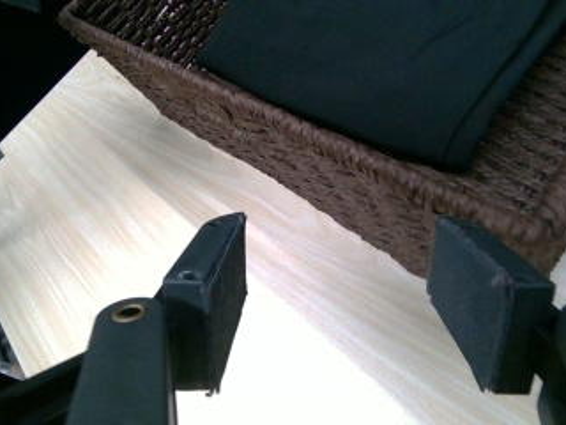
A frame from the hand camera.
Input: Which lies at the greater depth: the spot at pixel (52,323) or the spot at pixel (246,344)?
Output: The spot at pixel (52,323)
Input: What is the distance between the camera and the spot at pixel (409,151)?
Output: 232 millimeters
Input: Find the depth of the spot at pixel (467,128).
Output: 205 millimeters
